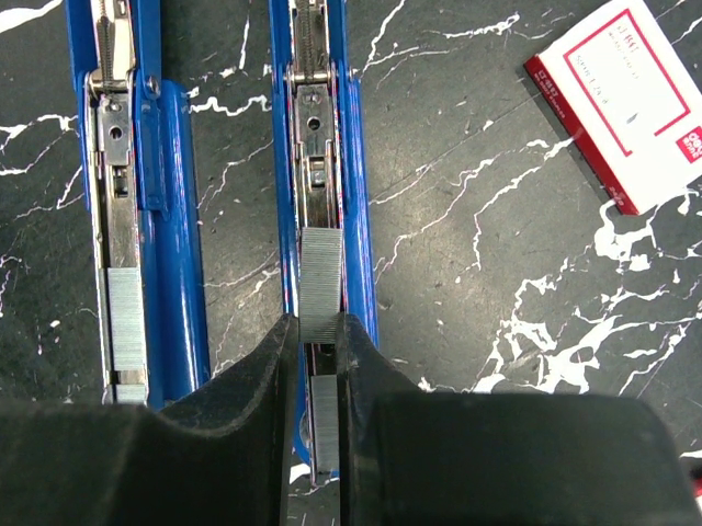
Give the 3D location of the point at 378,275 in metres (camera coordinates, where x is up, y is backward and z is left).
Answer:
(-0.005, -0.184, -0.011)

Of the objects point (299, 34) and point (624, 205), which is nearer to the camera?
point (299, 34)

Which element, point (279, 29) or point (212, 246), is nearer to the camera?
point (279, 29)

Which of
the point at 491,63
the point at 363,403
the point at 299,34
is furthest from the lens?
the point at 491,63

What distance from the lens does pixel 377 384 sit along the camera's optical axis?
8.8cm

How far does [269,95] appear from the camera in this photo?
0.18 metres

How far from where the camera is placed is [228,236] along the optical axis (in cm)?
18.3

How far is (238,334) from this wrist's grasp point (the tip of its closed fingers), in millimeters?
52

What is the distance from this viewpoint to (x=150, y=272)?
16.2cm

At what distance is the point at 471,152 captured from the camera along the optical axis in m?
0.18

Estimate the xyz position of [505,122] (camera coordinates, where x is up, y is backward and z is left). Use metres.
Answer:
(0.052, -0.177, -0.057)

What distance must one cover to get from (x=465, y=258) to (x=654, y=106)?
0.08 m

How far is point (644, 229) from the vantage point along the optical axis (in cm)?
18.2

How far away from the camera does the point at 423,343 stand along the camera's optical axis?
0.19 m

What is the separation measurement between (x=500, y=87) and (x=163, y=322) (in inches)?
5.92

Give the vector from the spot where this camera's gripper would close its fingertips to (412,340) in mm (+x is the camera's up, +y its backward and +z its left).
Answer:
(-11, -38, -35)

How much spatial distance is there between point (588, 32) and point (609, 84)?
1.9 centimetres

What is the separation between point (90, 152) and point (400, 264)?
0.12 m

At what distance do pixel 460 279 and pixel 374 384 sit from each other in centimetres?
10.4

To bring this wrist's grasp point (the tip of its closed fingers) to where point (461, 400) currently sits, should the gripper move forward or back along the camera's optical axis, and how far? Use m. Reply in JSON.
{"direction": "back", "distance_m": 0.115}

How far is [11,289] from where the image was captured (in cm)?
18.5

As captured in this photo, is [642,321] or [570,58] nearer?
[570,58]

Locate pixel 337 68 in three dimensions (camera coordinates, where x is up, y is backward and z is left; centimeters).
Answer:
(6.2, -15.2, 0.4)

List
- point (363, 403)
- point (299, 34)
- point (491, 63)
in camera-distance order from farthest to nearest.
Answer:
point (491, 63)
point (299, 34)
point (363, 403)

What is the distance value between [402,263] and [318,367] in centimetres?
5.4

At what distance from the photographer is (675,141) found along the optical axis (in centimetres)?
16.7

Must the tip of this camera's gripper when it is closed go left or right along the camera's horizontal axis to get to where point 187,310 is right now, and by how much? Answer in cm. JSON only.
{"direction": "left", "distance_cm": 5.1}
